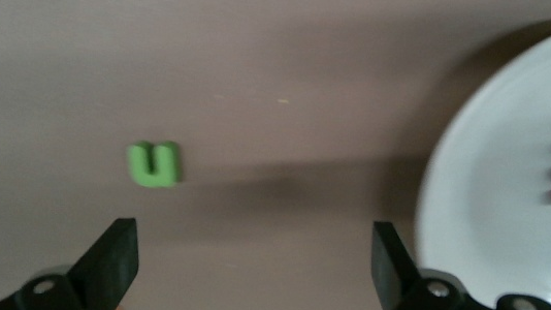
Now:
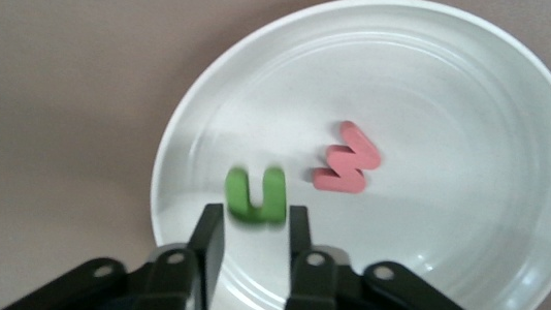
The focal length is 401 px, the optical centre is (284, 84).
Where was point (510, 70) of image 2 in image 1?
out of view
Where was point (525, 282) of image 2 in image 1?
out of view
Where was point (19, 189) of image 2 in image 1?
[284, 288]
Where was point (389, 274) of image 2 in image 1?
on the gripper
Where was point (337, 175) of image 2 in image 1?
out of view
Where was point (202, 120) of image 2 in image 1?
[441, 181]
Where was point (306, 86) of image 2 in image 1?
[522, 118]
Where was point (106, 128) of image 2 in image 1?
[346, 213]
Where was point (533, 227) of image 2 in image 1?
out of view
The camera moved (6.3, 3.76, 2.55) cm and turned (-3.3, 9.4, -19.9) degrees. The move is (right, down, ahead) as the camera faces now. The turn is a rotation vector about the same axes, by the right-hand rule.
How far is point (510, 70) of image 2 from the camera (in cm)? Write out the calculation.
Match in image 1: out of view, so can't triangulate
Depth ≈ 17.1 cm
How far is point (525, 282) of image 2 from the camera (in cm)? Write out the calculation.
Match in image 1: out of view, so can't triangulate
Depth ≈ 19.7 cm
